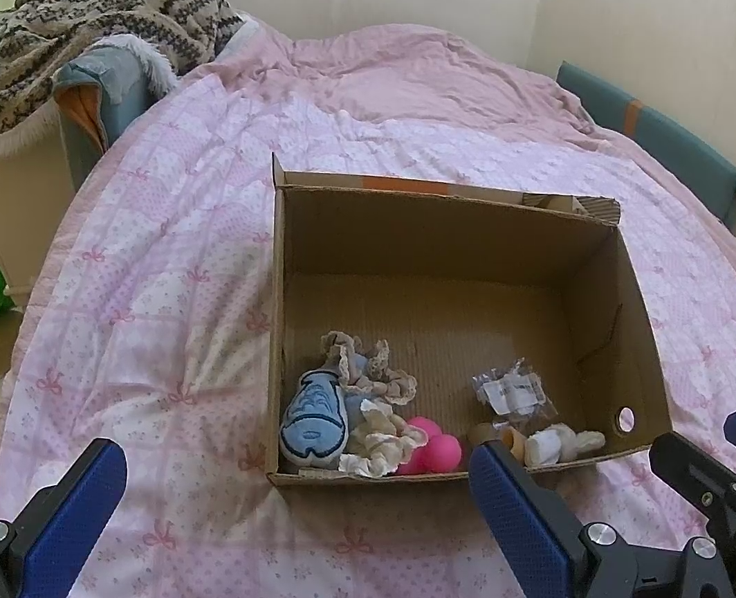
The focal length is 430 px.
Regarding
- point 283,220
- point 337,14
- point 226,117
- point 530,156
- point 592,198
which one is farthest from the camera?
point 337,14

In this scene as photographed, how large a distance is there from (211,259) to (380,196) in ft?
0.676

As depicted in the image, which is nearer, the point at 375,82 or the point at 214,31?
the point at 214,31

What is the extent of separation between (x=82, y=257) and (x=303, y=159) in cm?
38.7

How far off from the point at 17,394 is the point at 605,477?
1.594 ft

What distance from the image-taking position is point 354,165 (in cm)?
65.9

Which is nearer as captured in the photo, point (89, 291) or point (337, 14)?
point (89, 291)

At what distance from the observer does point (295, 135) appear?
69.9 cm

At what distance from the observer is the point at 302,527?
24.1cm

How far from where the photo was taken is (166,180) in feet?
1.433

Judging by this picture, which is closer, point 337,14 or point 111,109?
point 111,109

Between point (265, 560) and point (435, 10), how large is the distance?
183.7 centimetres

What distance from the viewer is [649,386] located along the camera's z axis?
268 mm

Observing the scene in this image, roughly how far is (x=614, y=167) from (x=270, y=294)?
97.6 centimetres

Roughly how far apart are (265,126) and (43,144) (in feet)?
1.270

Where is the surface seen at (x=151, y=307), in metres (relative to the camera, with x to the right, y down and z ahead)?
(-0.187, 0.006, 0.337)

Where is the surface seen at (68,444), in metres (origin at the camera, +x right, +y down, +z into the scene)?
(-0.228, 0.112, 0.255)

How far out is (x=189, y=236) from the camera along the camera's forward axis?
41.7 cm

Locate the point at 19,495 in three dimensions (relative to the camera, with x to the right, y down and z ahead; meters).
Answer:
(-0.244, 0.142, 0.205)

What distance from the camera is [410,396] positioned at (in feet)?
0.938

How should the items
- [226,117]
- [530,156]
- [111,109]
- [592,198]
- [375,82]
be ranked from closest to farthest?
[592,198] < [111,109] < [226,117] < [530,156] < [375,82]

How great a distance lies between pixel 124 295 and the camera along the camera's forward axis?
33.9 centimetres

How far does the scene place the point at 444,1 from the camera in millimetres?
1417
